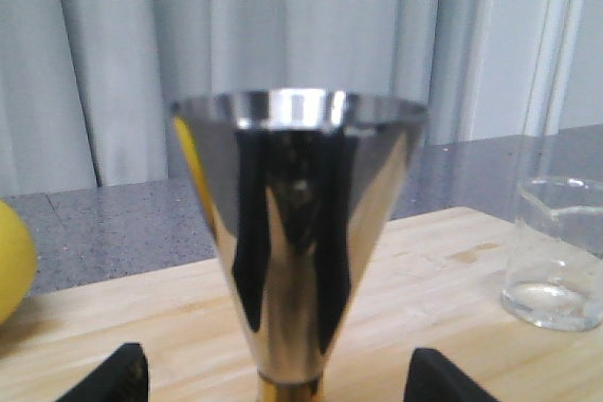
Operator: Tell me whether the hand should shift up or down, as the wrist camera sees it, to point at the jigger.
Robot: up
